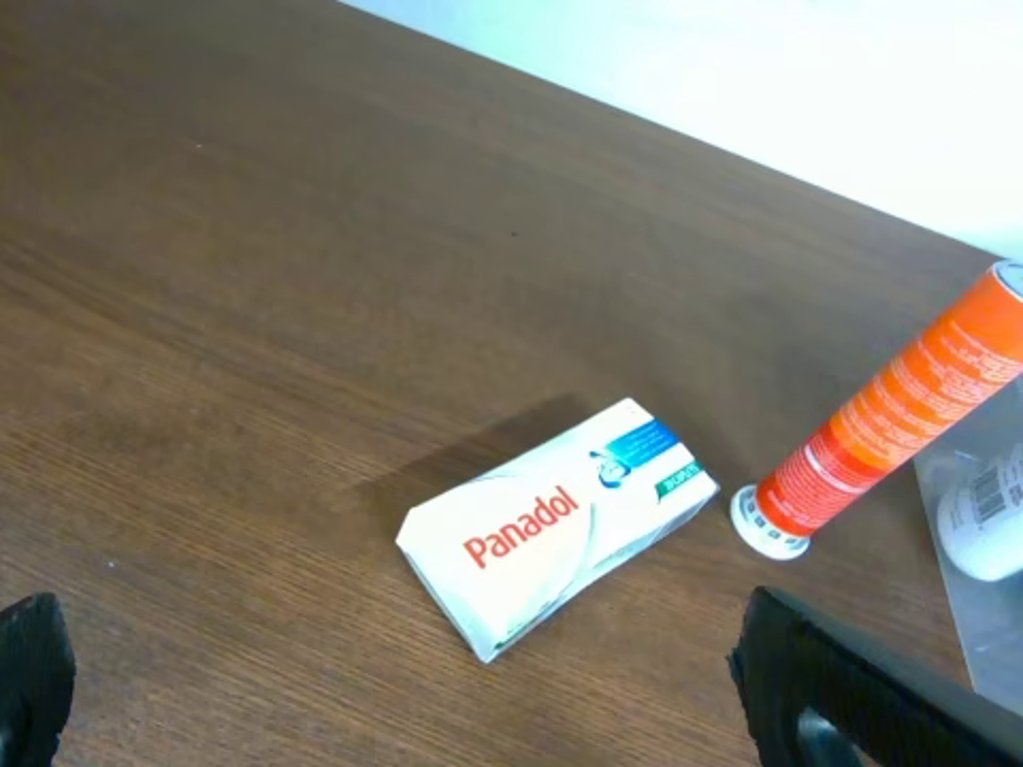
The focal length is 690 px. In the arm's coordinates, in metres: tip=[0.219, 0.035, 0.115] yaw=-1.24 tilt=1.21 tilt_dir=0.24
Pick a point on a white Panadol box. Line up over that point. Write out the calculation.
White Panadol box: at (557, 548)
Where the gripper would land: below the image
Gap right in the image ≈ 0.076 m
Gap up in the image ≈ 0.077 m
Image right, in the arm's axes = (cos(yaw), sin(yaw)) = (cos(-1.24), sin(-1.24)) = (0.325, -0.946)
Image up, in the arm's axes = (-sin(yaw), cos(yaw)) = (0.946, 0.325)
Move = gap right × image right + gap up × image up = 0.076 × (0.325, -0.946) + 0.077 × (0.946, 0.325) = (0.098, -0.047) m
Goal = tip + move = (0.219, 0.035) + (0.098, -0.047) = (0.317, -0.012) m
Length of the move = √(0.098² + (-0.047)²) = 0.109 m
Lined up to begin with (within 0.02 m)? 0.109 ≥ 0.02, so no
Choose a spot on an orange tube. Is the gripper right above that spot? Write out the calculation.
Orange tube: at (904, 401)
Where the gripper would land: below the image
Gap right in the image ≈ 0.179 m
Gap up in the image ≈ 0.111 m
Image right, in the arm's axes = (cos(yaw), sin(yaw)) = (cos(-1.24), sin(-1.24)) = (0.325, -0.946)
Image up, in the arm's axes = (-sin(yaw), cos(yaw)) = (0.946, 0.325)
Move = gap right × image right + gap up × image up = 0.179 × (0.325, -0.946) + 0.111 × (0.946, 0.325) = (0.163, -0.133) m
Goal = tip + move = (0.219, 0.035) + (0.163, -0.133) = (0.382, -0.098) m
Length of the move = √(0.163² + (-0.133)²) = 0.210 m
Lined up (within 0.02 m)? 0.210 ≥ 0.02, so no
